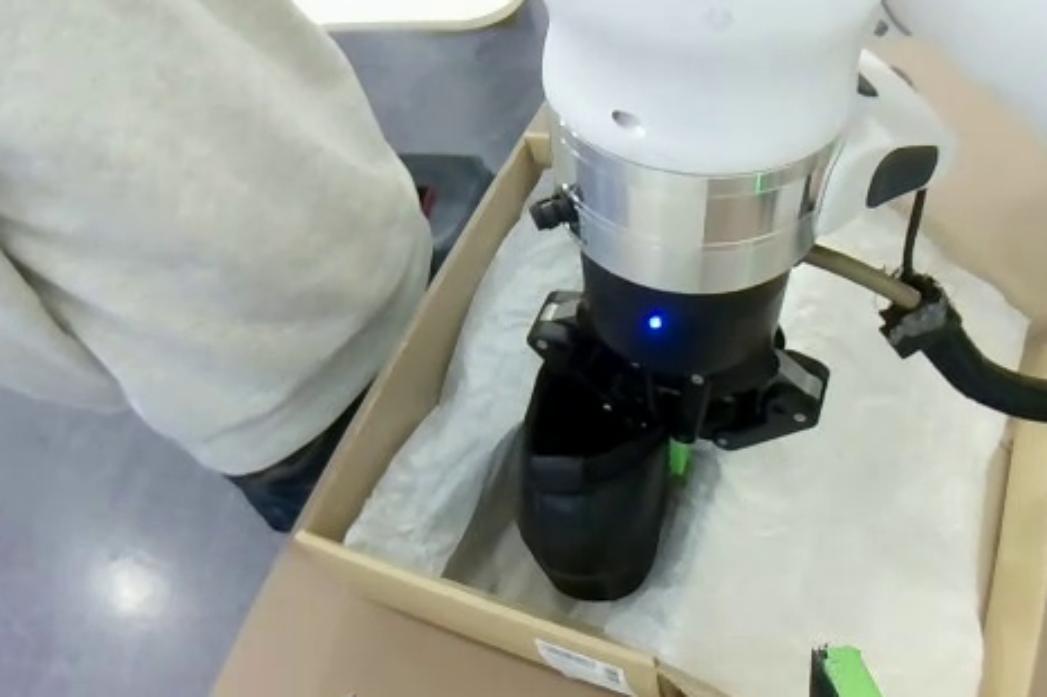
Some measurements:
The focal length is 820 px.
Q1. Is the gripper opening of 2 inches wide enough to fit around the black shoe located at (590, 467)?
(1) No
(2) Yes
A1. (1)

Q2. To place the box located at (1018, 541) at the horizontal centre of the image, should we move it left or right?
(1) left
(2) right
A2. (1)

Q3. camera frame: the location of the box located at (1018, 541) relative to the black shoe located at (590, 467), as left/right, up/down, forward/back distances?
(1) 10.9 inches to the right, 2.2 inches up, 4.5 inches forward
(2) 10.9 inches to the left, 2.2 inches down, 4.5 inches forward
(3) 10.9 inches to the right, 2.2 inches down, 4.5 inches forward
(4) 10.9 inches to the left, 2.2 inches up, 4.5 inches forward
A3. (3)

